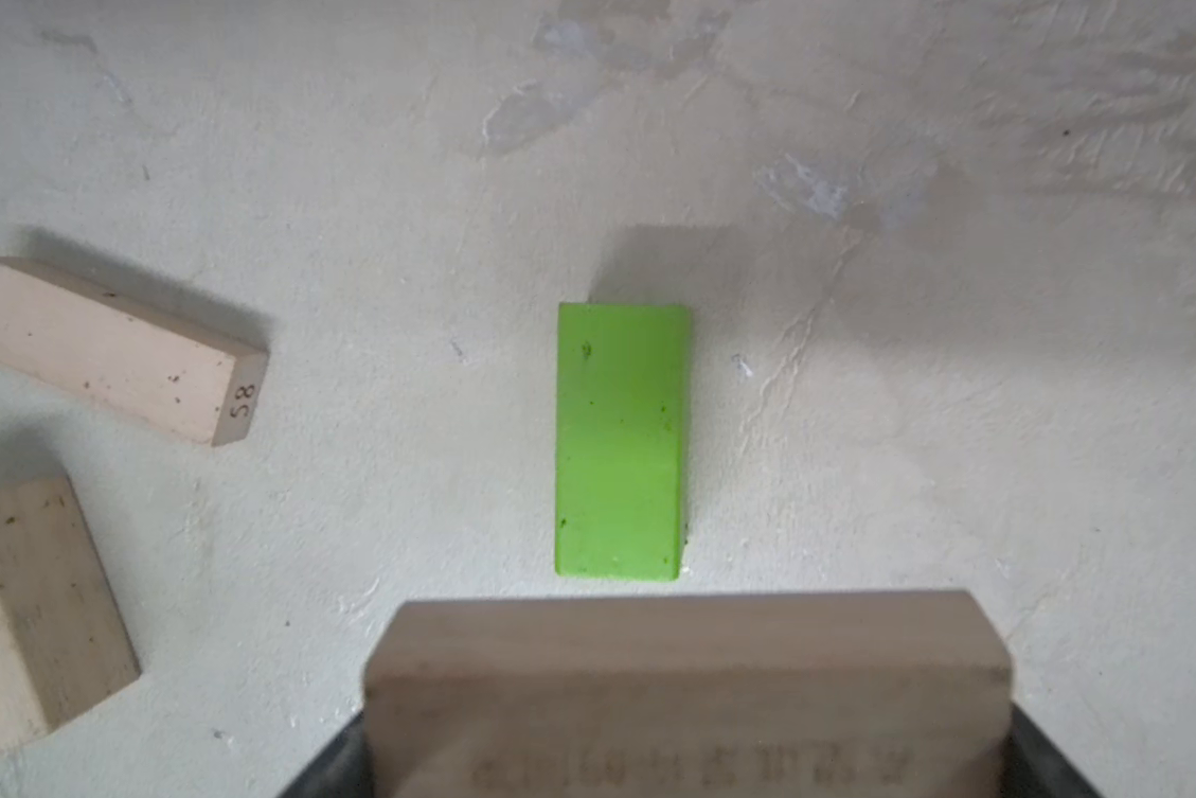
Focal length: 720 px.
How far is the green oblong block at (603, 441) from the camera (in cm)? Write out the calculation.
True span ~ 3.0 cm
Endpoints: (556, 440), (687, 444)
Span in pixels = sqrt((687 - 556)**2 + (444 - 440)**2) = 131 px
Depth = focal length * true span / span in pixels = 720 * 3.0 / 131 = 16.5 cm
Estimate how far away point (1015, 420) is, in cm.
18.9
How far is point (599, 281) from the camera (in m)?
0.194
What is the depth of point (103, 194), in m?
0.202
